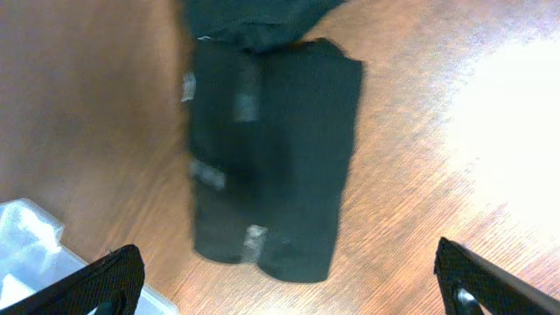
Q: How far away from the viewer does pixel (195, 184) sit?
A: It's 275 millimeters away.
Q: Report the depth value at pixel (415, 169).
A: About 227 millimeters from the camera.
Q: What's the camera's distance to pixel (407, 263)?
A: The camera is 247 millimeters from pixel (407, 263).
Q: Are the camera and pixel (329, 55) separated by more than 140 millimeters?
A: yep
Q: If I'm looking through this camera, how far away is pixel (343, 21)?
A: It's about 214 millimeters away.
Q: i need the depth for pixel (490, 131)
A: It's roughly 210 millimeters from the lens.
